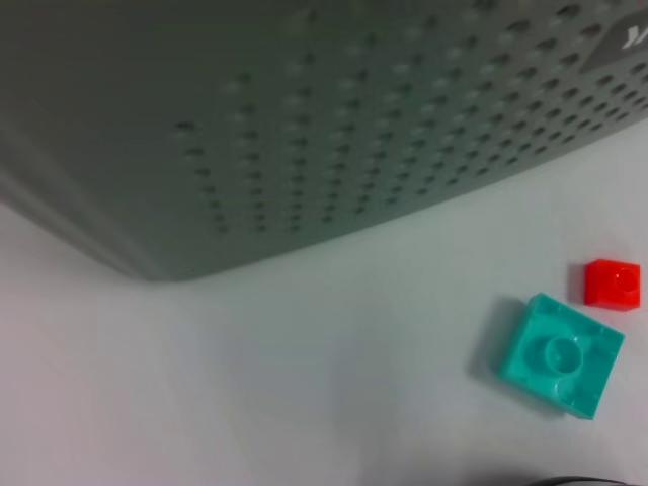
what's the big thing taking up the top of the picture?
it looks like a grey plastic bin or case with rows of small round dimples on its side.
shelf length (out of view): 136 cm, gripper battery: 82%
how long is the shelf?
136 cm
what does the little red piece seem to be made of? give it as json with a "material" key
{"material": "plastic"}
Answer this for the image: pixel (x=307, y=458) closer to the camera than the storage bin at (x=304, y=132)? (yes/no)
No.
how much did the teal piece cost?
there's no way to tell its price from a photo.
